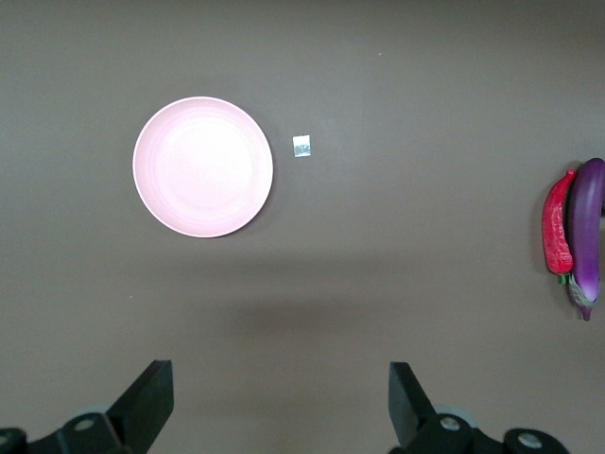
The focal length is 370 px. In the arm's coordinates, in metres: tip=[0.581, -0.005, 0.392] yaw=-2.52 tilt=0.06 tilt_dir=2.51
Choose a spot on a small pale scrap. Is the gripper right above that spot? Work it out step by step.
Small pale scrap: pixel (301, 142)
Going straight down, the gripper lands at: (294, 235)
Error right in the picture ≈ 0.014 m
Error up in the picture ≈ 0.138 m
Picture right, in the arm's axes = (cos(yaw), sin(yaw)) = (cos(-2.52), sin(-2.52)) = (-0.813, -0.582)
Picture up, in the arm's axes = (-sin(yaw), cos(yaw)) = (0.582, -0.813)
Move = error right × picture right + error up × picture up = 0.014 × (-0.813, -0.582) + 0.138 × (0.582, -0.813) = (0.069, -0.120) m
Target = tip + move = (0.581, -0.005) + (0.069, -0.120) = (0.650, -0.125) m
Distance to move = √(0.069² + (-0.120)²) = 0.138 m
Lined up (within 0.02 m)? 0.138 ≥ 0.02, so no
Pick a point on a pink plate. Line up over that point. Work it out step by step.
Pink plate: pixel (202, 163)
Going straight down, the gripper lands at: (294, 235)
Error right in the picture ≈ -0.131 m
Error up in the picture ≈ 0.110 m
Picture right, in the arm's axes = (cos(yaw), sin(yaw)) = (cos(-2.52), sin(-2.52)) = (-0.813, -0.582)
Picture up, in the arm's axes = (-sin(yaw), cos(yaw)) = (0.582, -0.813)
Move = error right × picture right + error up × picture up = -0.131 × (-0.813, -0.582) + 0.110 × (0.582, -0.813) = (0.171, -0.013) m
Target = tip + move = (0.581, -0.005) + (0.171, -0.013) = (0.752, -0.018) m
Distance to move = √(0.171² + (-0.013)²) = 0.171 m
Lined up already (within 0.02 m)? 0.171 ≥ 0.02, so no
